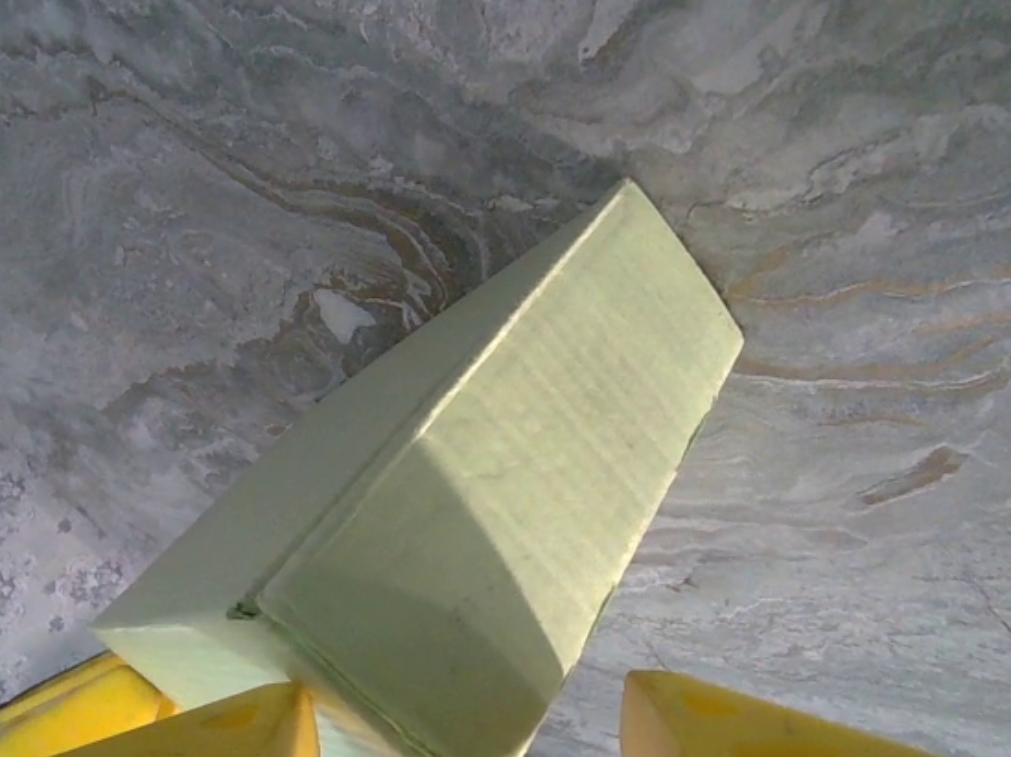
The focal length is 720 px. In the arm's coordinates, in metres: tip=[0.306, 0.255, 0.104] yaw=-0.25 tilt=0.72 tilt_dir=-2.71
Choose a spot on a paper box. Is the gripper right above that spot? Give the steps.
Paper box: pixel (418, 557)
Spot straight below the gripper: (477, 703)
Gap right in the image ~ -0.013 m
Gap up in the image ~ 0.016 m
Image right, in the arm's axes = (cos(yaw), sin(yaw)) = (cos(-0.25), sin(-0.25)) = (0.969, -0.247)
Image up, in the arm's axes = (-sin(yaw), cos(yaw)) = (0.247, 0.969)
Move = gap right * image right + gap up * image up = -0.013 * (0.969, -0.247) + 0.016 * (0.247, 0.969) = (-0.009, 0.019) m
Goal = tip + move = (0.306, 0.255) + (-0.009, 0.019) = (0.297, 0.274) m
Distance to move = sqrt((-0.009)**2 + 0.019**2) = 0.021 m
Lined up (within 0.02 m)? 0.021 >= 0.02, so no
